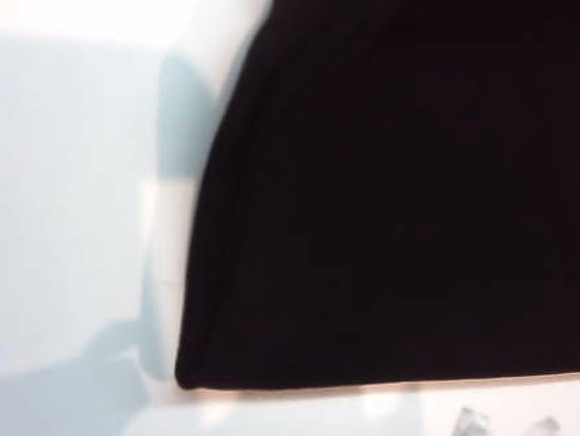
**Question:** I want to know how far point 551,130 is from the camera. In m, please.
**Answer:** Approx. 0.196 m

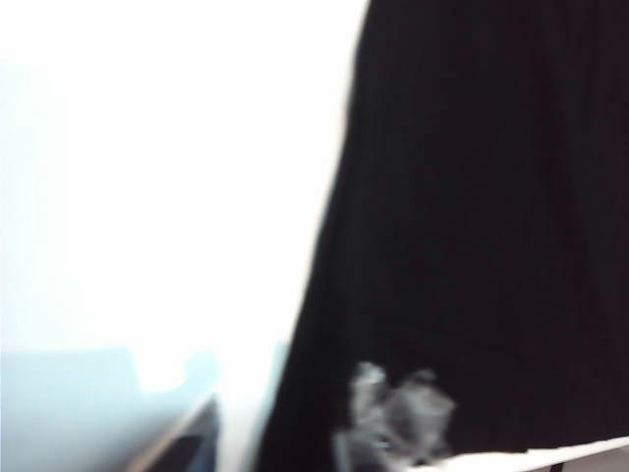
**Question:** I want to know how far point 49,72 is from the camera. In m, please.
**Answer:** Approx. 0.085 m

